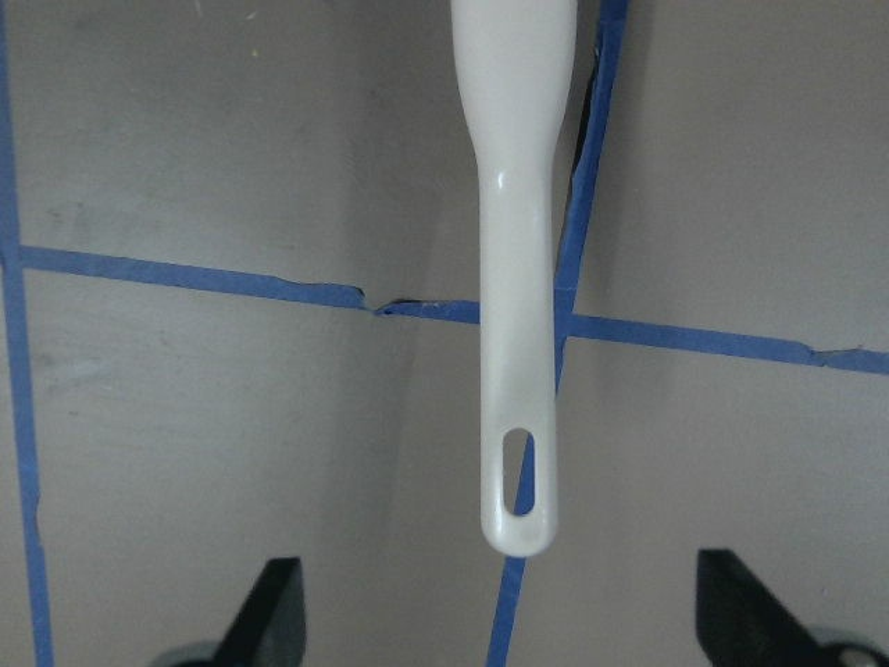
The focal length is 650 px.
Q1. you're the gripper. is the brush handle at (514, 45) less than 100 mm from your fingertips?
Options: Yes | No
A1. No

